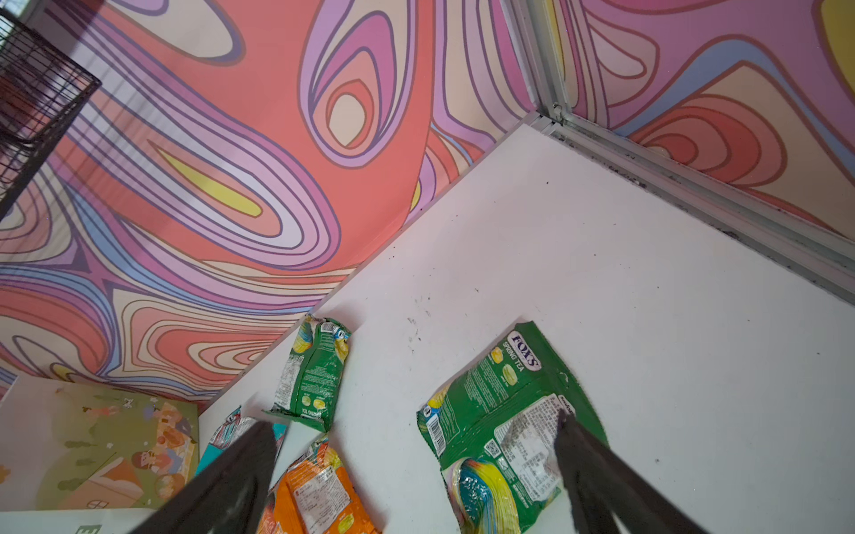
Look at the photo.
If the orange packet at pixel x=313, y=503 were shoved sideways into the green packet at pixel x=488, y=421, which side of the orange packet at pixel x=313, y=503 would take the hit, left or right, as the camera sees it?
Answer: right
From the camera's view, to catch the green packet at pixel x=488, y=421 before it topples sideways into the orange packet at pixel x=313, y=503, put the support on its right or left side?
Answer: left
